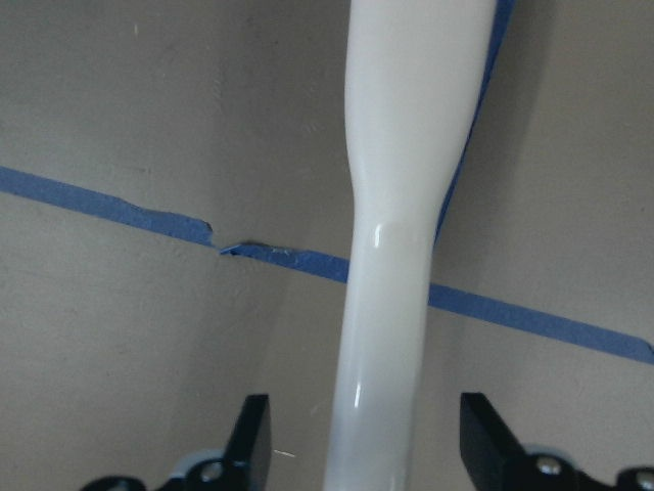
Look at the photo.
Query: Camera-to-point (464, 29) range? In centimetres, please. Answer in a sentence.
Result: From the lens, point (464, 29) is about 12.7cm away.
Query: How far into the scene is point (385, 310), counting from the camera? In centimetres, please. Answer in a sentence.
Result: Point (385, 310) sits 14.4cm from the camera.
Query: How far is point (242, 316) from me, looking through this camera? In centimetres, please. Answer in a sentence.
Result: Measured from the camera, point (242, 316) is 19.9cm away.
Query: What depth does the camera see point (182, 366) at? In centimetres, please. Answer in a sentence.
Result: The distance between the lens and point (182, 366) is 20.5cm.
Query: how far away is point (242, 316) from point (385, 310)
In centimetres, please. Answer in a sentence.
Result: Going straight from point (385, 310) to point (242, 316) covers 7.7cm.
